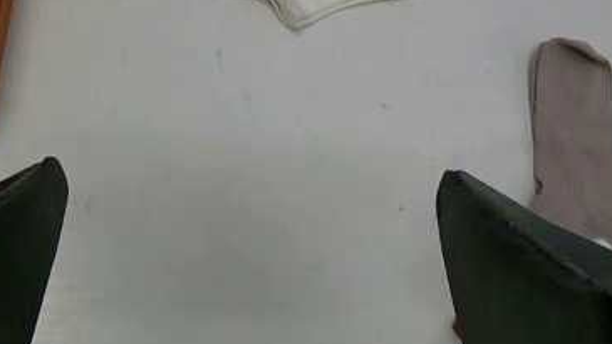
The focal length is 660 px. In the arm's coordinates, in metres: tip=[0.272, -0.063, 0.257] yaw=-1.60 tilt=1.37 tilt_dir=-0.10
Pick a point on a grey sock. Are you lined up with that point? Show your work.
Grey sock: at (582, 197)
Going straight down, the gripper lands at: (112, 332)
Gap right in the picture ~ 0.343 m
Gap up in the picture ~ 0.118 m
Picture right, in the arm's axes = (cos(yaw), sin(yaw)) = (cos(-1.60), sin(-1.60)) = (-0.029, -1.000)
Picture up, in the arm's axes = (-sin(yaw), cos(yaw)) = (1.000, -0.029)
Move = gap right * picture right + gap up * picture up = 0.343 * (-0.029, -1.000) + 0.118 * (1.000, -0.029) = (0.108, -0.346) m
New position = tip + move = (0.272, -0.063) + (0.108, -0.346) = (0.380, -0.409) m
Distance to move = sqrt(0.108**2 + (-0.346)**2) = 0.362 m
Lined up (within 0.02 m)? 0.362 >= 0.02, so no
